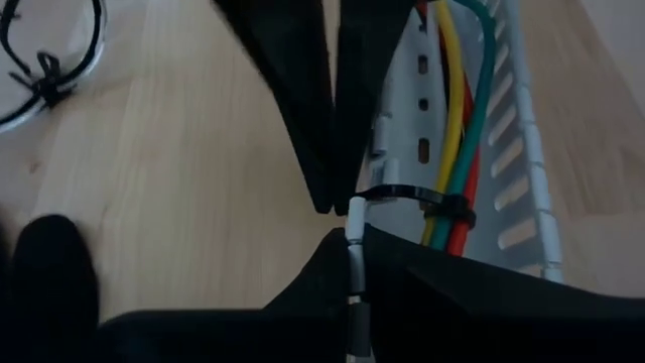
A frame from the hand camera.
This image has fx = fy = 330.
Measured in 3D, the distance from point <365, 287> to point <138, 221> is 130 millimeters.
Point <128, 135> lies at a distance from point <272, 33> of about 145 millimeters.
From point <619, 264> to point <344, 267> it is 119 millimeters.
Measured from the camera, point <272, 33> is 82 millimeters away.
Relative to the camera, point <51, 143> sits at a depth of 194 millimeters.
In camera coordinates, point <128, 135> has a depth of 187 millimeters.
